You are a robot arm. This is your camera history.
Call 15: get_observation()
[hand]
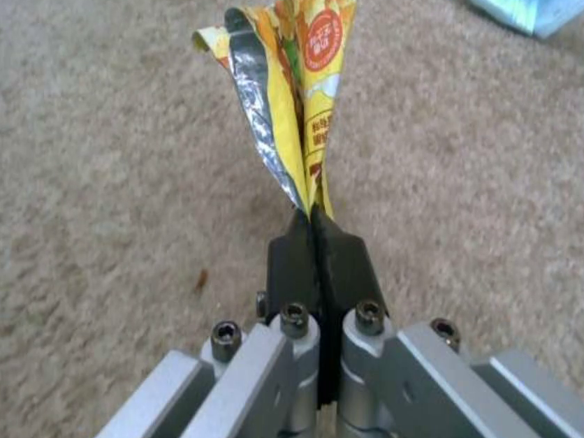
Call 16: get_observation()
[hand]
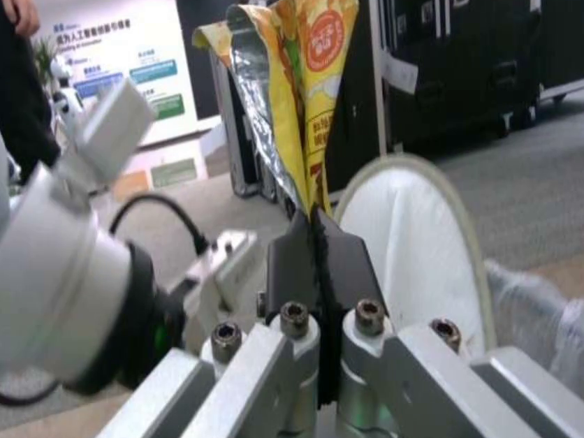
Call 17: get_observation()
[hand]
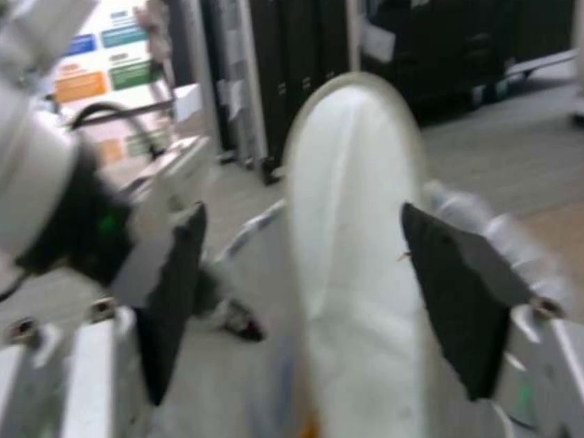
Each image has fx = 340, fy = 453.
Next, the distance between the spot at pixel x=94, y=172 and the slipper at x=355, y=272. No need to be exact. 161 millimetres
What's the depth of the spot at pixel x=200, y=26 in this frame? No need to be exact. 1769 millimetres
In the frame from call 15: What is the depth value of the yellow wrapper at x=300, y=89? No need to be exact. 134 millimetres
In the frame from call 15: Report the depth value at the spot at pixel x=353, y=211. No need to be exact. 181 millimetres
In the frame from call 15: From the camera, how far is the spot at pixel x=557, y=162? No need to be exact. 201 millimetres
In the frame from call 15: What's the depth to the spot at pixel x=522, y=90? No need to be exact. 231 millimetres
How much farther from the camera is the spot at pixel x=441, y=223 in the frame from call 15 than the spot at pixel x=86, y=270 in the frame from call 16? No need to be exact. 24 millimetres
